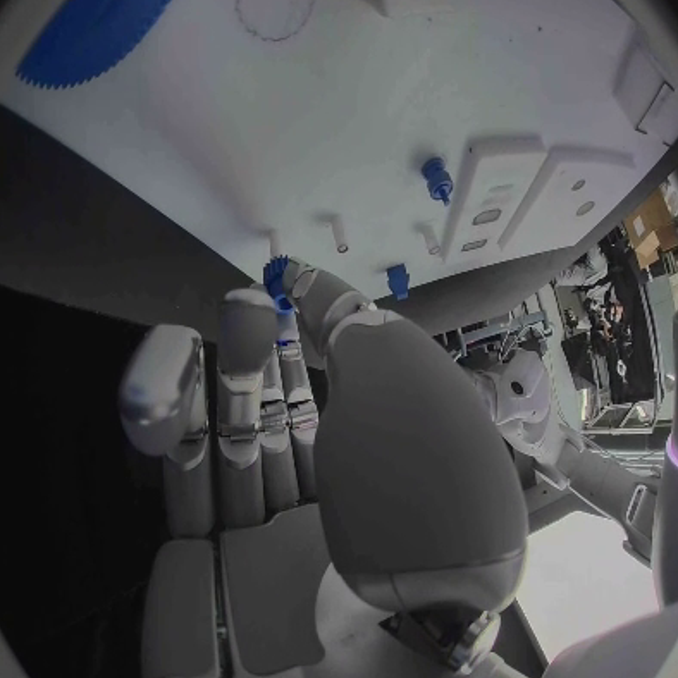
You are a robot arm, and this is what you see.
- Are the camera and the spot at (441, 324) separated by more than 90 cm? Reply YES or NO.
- NO
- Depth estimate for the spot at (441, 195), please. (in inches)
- I'd estimate 4.3 in.
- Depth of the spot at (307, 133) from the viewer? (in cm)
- I'd estimate 8.5 cm.
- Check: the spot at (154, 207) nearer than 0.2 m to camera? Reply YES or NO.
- YES
